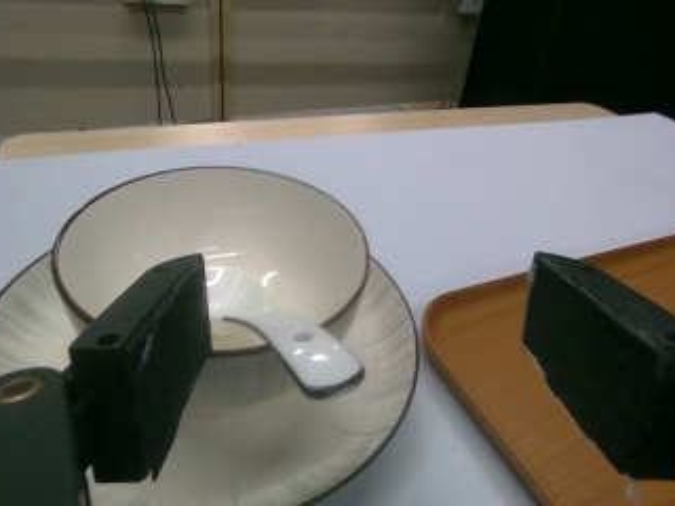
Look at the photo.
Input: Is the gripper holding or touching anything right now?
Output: The gripper's jaws are open and don't appear to be holding anything.
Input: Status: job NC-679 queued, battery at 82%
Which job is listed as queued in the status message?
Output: NC-679
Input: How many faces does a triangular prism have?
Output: Five
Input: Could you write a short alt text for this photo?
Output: Open dark gripper jaws in front of tableware and a brown tray on a pale tabletop.
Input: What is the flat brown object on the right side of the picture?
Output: A wooden-looking tray
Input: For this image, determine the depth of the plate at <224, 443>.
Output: 0.5 ft, roughly.
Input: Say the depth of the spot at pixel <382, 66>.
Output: I'd say 5.5 ft.
